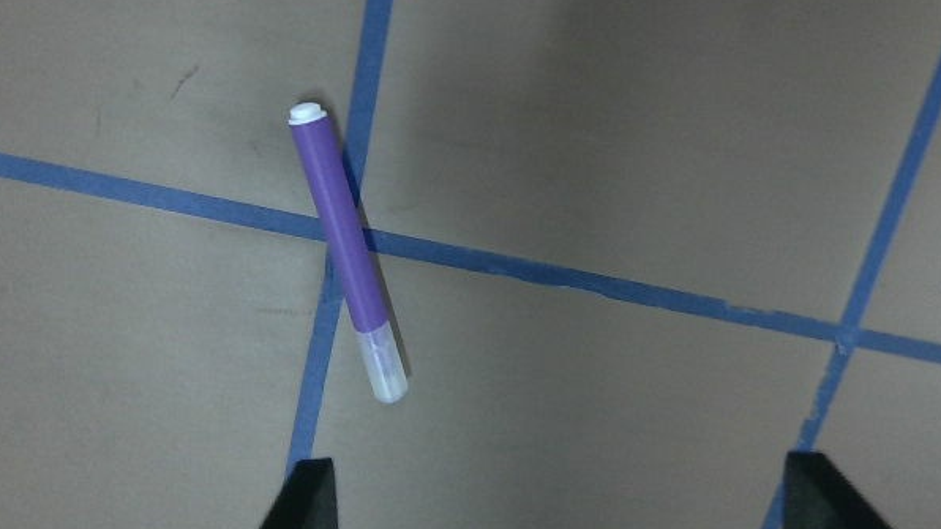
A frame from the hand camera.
[request] vertical offset, wrist-cam image, gripper line to the purple pen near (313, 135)
1) down: 7 cm
2) up: 7 cm
[reply] 2)
[request] How far away does the purple pen sit from the point where this was shot?
1) 29 cm
2) 55 cm
[reply] 1)
[request] My fingers vs the purple pen: how far apart, left to right?
1) right: 9 cm
2) left: 9 cm
[reply] 2)
